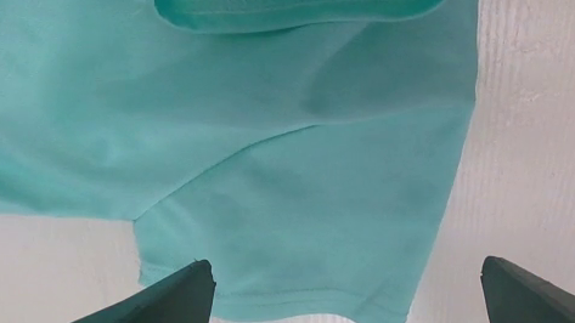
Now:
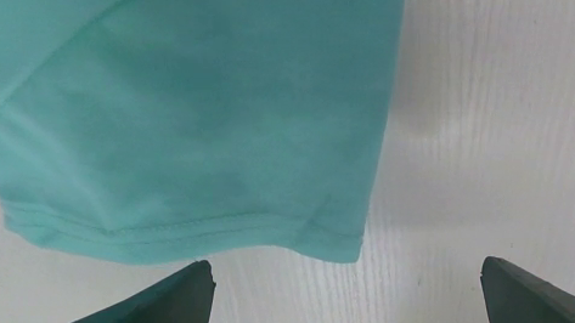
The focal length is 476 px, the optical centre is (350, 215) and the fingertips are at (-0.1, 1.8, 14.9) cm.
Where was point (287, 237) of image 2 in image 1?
[348, 309]
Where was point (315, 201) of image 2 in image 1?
[375, 285]
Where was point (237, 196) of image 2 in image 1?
[317, 275]
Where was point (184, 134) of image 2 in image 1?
[288, 228]
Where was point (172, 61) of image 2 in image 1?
[292, 179]
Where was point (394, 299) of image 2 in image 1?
out of view
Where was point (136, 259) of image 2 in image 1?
[233, 316]
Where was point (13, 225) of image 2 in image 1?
[145, 280]
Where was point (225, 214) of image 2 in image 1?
[306, 288]
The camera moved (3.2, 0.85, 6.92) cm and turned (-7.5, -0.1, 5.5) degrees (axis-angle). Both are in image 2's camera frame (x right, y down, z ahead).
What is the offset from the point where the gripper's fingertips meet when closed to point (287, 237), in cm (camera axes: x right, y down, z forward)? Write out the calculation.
In image 1: (348, 309)
Lens distortion: small
Corrected for the turn = (348, 309) rotated by (7.5, 0.1, -5.5) degrees = (355, 245)
Disparity in x = 355 - 287 = 68 px
Pixels from centre = 355 - 350 = 5 px
Depth = (focal length · move right - pixels from centre · move ahead) / disparity = (476 · 3.2 - 5 · 6.92) / 68 = (1523.2 - 34.6) / 68 = 1488.6 / 68 = 21.9 cm
Right of the camera = (x - centre x) · depth / focal length = (287 - 350) · 21.9 / 476 = -2.9 cm
Down from the camera = (y - centre y) · depth / focal length = (237 - 215) · 21.9 / 476 = 1.0 cm
From the fingertips = (right, down, depth) - fingertips = (-2.9, 1.0, 21.9) - (-0.1, 1.8, 14.9) = (-2.8, -0.8, 7.0) cm
Would closing now pinch that exact spot? no
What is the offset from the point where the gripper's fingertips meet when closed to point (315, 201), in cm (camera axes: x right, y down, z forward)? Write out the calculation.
In image 1: (375, 285)
Lens distortion: small
Corrected for the turn = (375, 285) rotated by (7.5, 0.1, -5.5) degrees = (379, 220)
Disparity in x = 379 - 315 = 64 px
Pixels from centre = 379 - 350 = 29 px
Depth = (focal length · move right - pixels from centre · move ahead) / disparity = (476 · 3.2 - 29 · 6.92) / 64 = (1523.2 - 200.68) / 64 = 1322.52 / 64 = 20.7 cm
Right of the camera = (x - centre x) · depth / focal length = (315 - 350) · 20.7 / 476 = -1.5 cm
Down from the camera = (y - centre y) · depth / focal length = (201 - 215) · 20.7 / 476 = -0.6 cm
From the fingertips = (right, down, depth) - fingertips = (-1.5, -0.6, 20.7) - (-0.1, 1.8, 14.9) = (-1.4, -2.4, 5.8) cm
Would closing now pinch that exact spot? no
